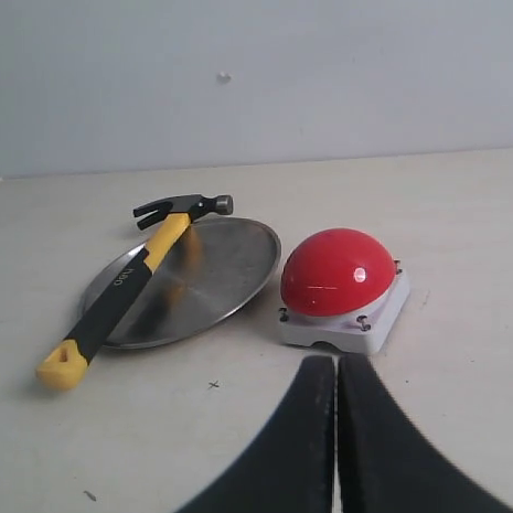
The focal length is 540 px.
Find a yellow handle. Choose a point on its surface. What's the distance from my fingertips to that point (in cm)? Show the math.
Where the fingertips would meet: pixel (337, 396), depth ≈ 12.0 cm
Yellow handle: pixel (61, 372), depth ≈ 42.5 cm
Forward = object depth - fingertip depth = 42.5 - 12.0 = 30.5 cm
Right of the fingertips ≈ -21.0 cm
Down from the fingertips ≈ 6.6 cm
Straight-line distance = sqrt(forward^2 + right^2 + down^2) = sqrt(30.5^2 + (-21.0)^2 + 6.6^2) = 37.6 cm
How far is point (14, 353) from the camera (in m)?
0.519
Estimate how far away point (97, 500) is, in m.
0.355
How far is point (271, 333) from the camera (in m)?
0.456
